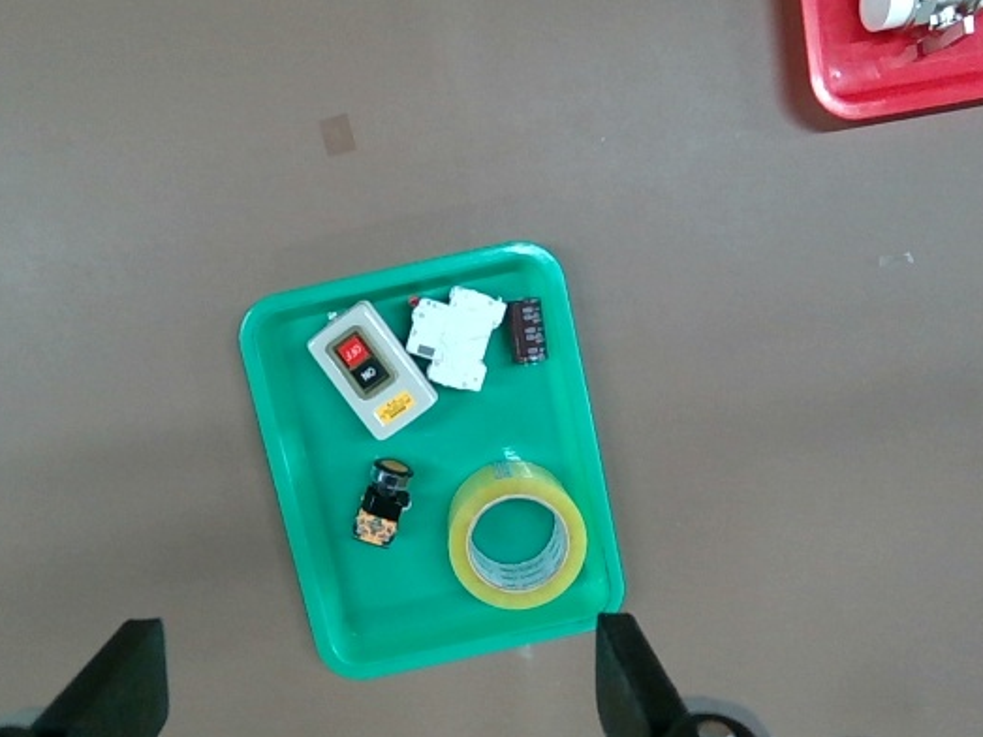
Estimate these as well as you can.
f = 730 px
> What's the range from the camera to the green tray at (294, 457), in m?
0.600
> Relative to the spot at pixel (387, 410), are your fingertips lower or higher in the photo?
lower
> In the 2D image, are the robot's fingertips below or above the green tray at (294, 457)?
below
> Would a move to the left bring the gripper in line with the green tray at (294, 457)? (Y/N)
Y
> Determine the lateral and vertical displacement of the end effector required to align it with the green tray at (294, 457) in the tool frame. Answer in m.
left by 0.103, then down by 0.061
